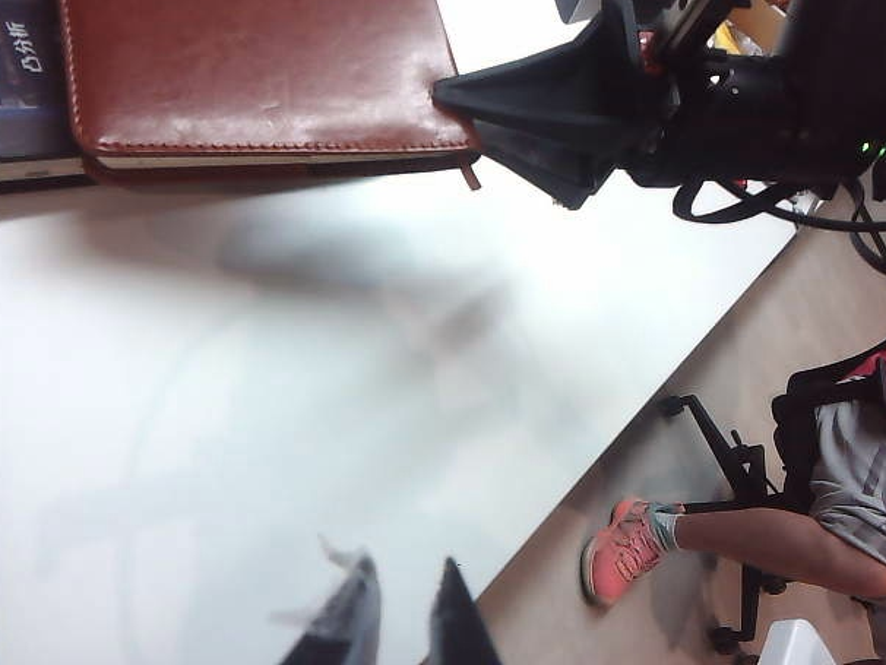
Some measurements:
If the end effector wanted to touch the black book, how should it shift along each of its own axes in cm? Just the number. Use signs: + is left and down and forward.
(14.0, -1.9, 15.9)

